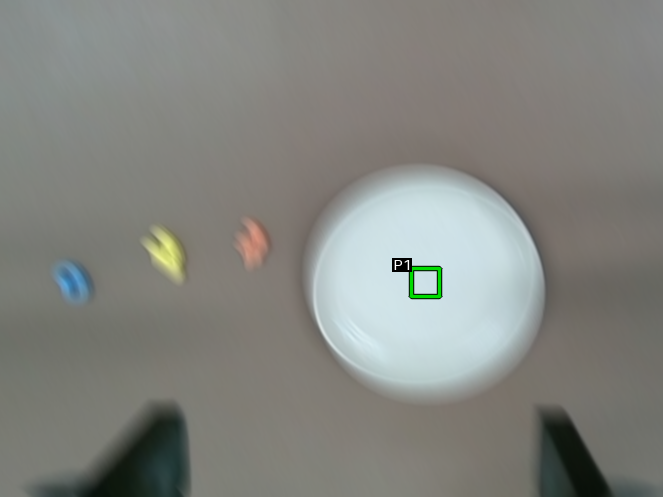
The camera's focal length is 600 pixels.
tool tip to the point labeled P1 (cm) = 37
